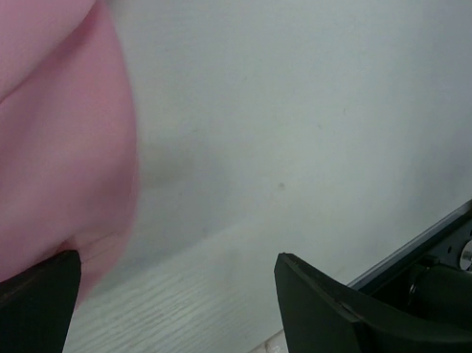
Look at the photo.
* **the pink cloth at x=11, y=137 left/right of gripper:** left
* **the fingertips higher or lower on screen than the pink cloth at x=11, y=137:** lower
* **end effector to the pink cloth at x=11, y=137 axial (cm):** 1.7
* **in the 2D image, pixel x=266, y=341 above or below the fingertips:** below
